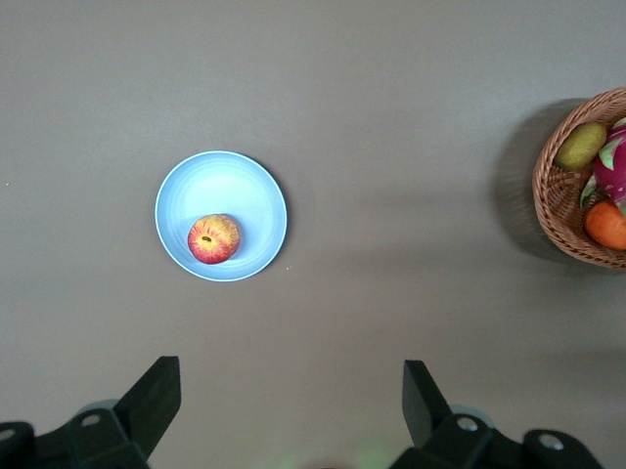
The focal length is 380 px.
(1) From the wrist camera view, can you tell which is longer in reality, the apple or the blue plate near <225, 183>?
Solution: The blue plate.
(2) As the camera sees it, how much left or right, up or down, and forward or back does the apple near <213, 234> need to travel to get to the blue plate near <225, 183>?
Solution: Right by 0.6 cm / up by 8.0 cm / forward by 4.3 cm.
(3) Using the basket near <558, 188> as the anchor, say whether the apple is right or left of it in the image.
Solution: Left.
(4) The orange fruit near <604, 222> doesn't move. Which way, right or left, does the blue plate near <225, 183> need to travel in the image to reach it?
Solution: Right.
